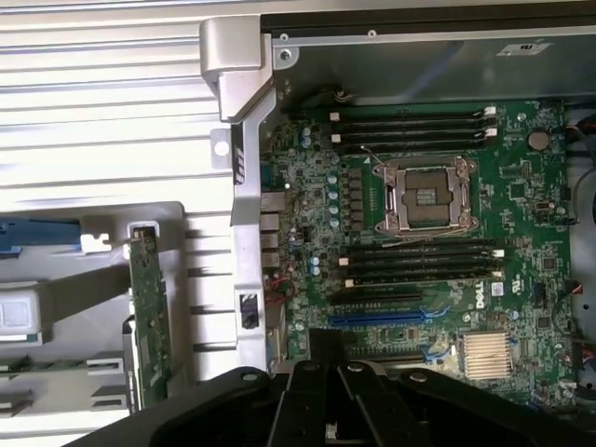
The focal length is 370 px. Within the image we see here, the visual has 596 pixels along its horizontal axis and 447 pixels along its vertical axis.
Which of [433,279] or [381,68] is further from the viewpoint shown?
[433,279]

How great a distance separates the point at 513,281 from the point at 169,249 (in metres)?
0.342

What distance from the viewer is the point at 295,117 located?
356 millimetres

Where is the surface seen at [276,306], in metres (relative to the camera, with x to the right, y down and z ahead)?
(-0.018, 0.065, 0.301)

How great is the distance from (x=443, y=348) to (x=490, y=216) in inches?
5.43

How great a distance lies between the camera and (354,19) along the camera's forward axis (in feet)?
0.678

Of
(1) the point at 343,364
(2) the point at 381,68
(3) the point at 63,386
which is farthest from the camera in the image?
(3) the point at 63,386

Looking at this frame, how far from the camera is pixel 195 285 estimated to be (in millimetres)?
380

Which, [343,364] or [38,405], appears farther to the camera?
[38,405]

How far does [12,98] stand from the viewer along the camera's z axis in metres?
0.376

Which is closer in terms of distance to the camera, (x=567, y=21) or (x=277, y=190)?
(x=567, y=21)

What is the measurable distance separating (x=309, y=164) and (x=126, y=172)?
0.623 ft

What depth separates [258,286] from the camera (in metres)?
0.209

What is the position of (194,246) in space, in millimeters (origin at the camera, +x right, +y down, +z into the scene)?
(-108, 19, 379)

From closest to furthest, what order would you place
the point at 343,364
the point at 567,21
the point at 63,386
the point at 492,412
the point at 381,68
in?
the point at 492,412, the point at 343,364, the point at 567,21, the point at 381,68, the point at 63,386

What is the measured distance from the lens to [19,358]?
369mm

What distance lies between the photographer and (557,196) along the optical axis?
1.181 feet

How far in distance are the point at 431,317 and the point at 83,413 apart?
1.219 ft

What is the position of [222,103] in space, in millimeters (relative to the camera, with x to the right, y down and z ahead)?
(-45, -73, 216)

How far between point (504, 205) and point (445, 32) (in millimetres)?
210

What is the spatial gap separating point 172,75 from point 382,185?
0.241m

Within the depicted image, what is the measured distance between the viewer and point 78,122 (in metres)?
0.377

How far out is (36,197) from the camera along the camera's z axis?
1.240ft
